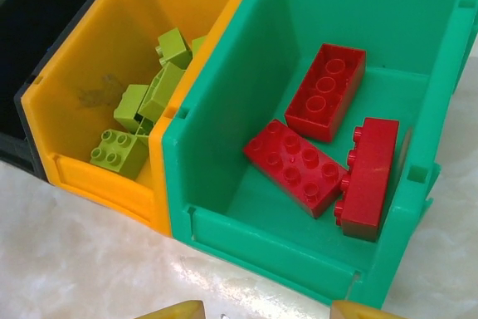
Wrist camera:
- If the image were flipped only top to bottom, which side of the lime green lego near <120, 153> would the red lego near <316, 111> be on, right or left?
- right
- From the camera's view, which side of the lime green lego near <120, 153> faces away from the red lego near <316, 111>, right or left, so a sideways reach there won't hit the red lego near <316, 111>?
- left
